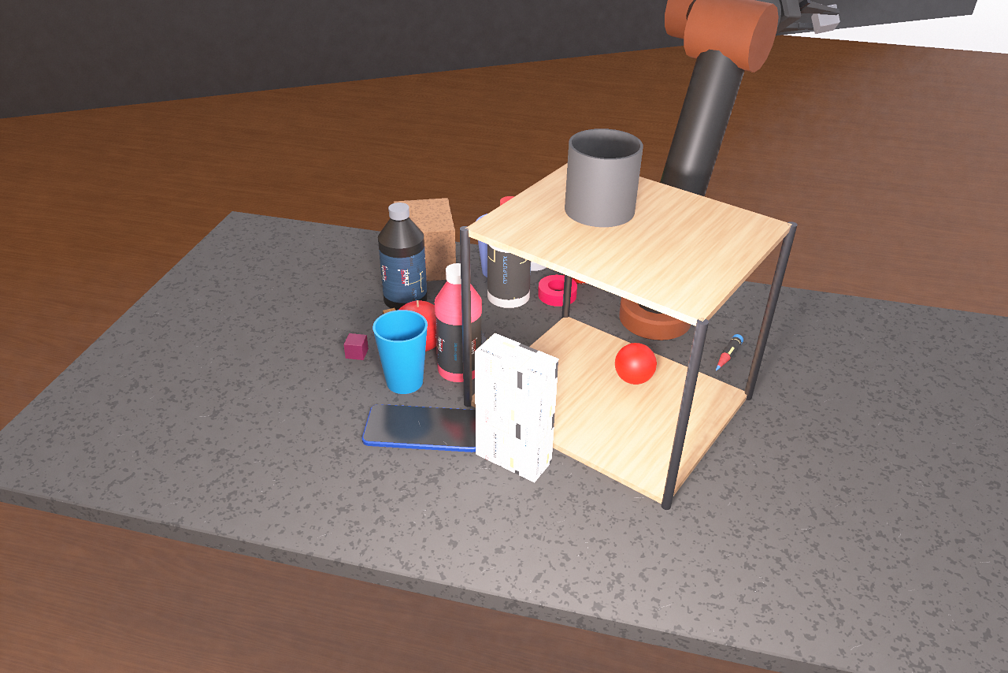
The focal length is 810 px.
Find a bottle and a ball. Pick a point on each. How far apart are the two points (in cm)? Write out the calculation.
Bottle: pixel (402, 258), depth: about 120.8 cm
Ball: pixel (635, 363), depth: about 108.4 cm
Difference across the image: about 36.1 cm
Depth difference = 120.8 - 108.4 = 12.4 cm
Straight-line distance = sqrt(difference across the image^2 + depth difference^2) = sqrt(36.1^2 + 12.4^2) = 38.2 cm
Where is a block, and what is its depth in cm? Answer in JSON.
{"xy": [824, 21], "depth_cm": 133.3}
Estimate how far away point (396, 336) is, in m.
1.12
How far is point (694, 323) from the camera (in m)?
0.80
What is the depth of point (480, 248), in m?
1.31
